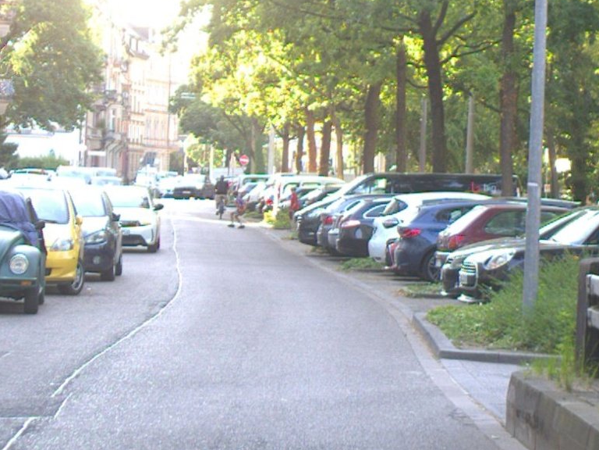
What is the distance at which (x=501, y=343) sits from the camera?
25.9m

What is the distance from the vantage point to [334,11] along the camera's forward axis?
67.7 meters

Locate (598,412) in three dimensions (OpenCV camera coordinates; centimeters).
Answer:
(160, 99, 1438)

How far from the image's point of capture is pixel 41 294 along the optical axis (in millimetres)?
30902

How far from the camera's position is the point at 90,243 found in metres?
36.1

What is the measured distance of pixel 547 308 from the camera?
25.6 m

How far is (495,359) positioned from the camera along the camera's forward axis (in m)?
23.3

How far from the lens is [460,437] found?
54.5ft

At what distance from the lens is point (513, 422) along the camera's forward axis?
1778cm

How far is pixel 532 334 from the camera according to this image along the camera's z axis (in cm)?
2513
